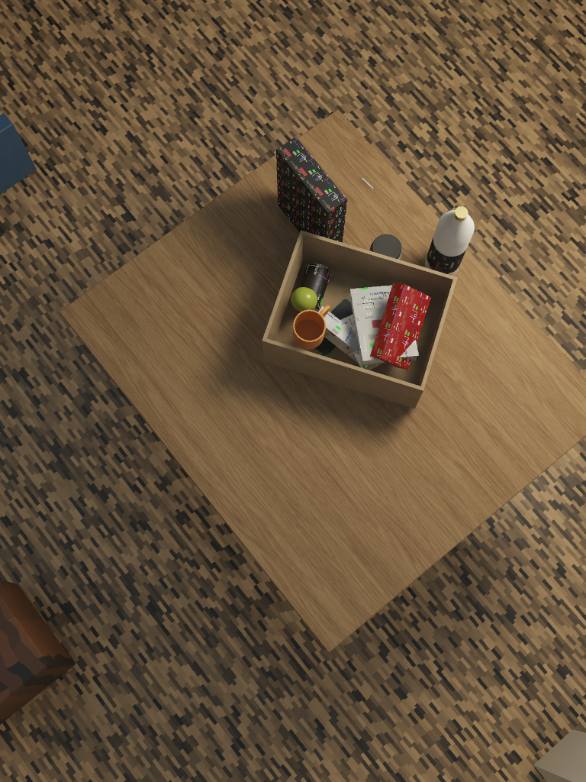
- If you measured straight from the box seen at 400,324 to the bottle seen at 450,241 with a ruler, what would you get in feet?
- About 0.8 ft.
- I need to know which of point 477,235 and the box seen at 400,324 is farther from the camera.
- Point 477,235, it's more distant.
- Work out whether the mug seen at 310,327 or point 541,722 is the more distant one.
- Point 541,722.
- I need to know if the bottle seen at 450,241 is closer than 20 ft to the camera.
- Yep.
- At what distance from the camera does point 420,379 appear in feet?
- Point 420,379 sits about 8.0 ft away.
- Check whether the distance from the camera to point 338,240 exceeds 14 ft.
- Nope.
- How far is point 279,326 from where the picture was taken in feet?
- Close to 8.3 ft.
